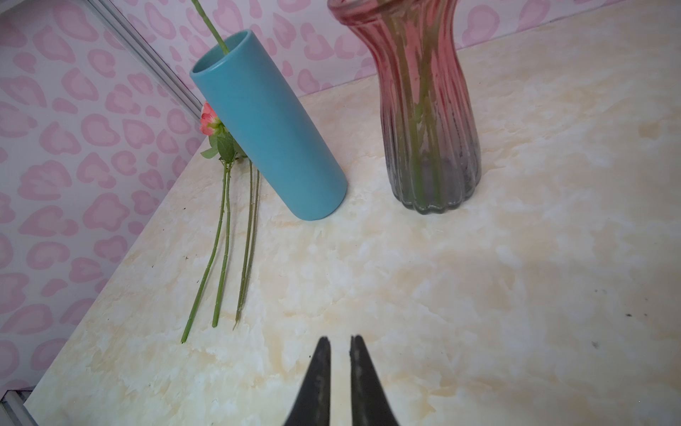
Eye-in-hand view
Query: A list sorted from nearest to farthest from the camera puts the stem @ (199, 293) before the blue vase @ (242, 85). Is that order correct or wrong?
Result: wrong
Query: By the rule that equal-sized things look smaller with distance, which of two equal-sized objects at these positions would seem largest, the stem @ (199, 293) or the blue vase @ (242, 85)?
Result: the blue vase
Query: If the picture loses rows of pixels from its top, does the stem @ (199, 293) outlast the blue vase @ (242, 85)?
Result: yes
